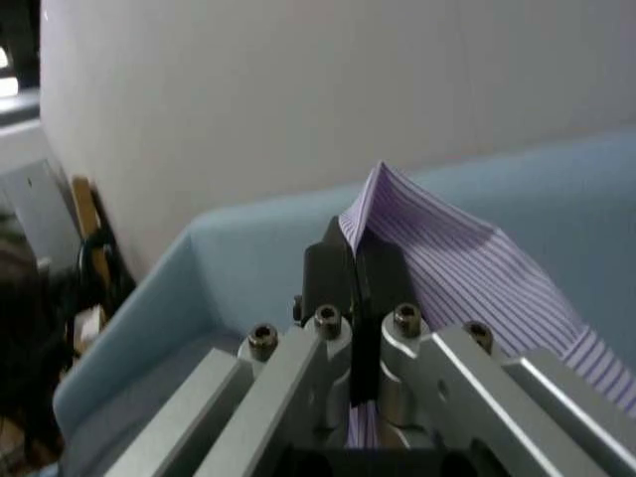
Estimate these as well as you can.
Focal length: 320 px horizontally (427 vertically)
(1) Now find how far the surface at (195,328) is from the surface at (106,348). Give it in meters.
Solution: ~0.32 meters.
(2) From this vantage point, how far off is the surface at (195,328), in meters?
Solution: ~1.36 meters.
(3) What is the depth value of the surface at (106,348), in meters?
Solution: ~1.17 meters.
(4) Any idea how far the surface at (179,270) is from the surface at (173,334), in meters?
Solution: ~0.19 meters.
